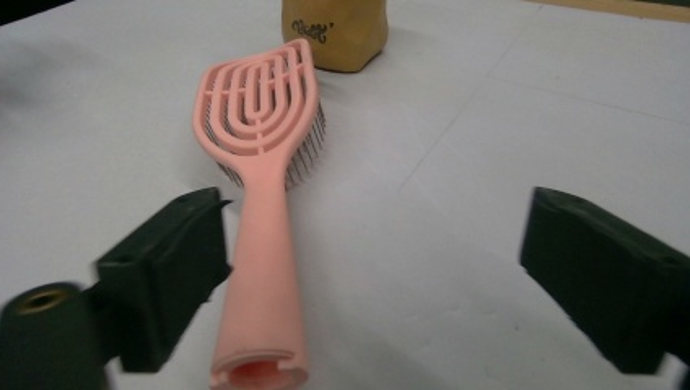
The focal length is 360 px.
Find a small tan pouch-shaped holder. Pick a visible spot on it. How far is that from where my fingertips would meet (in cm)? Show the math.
Where the fingertips would meet: pixel (372, 215), depth ≈ 11.2 cm
Small tan pouch-shaped holder: pixel (340, 25), depth ≈ 24.8 cm
Ahead = object depth - fingertip depth = 24.8 - 11.2 = 13.6 cm
Right of the fingertips ≈ -1.1 cm
Down from the fingertips ≈ -12.6 cm
Straight-line distance = √(ahead² + right² + down²) = √(13.6² + (-1.1)² + (-12.6)²) = 18.6 cm
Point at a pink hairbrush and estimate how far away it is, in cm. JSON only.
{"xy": [259, 124], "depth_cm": 18.8}
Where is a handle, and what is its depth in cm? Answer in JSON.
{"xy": [259, 342], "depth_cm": 9.0}
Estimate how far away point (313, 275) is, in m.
0.16
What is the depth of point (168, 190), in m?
0.20
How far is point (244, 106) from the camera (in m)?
0.20
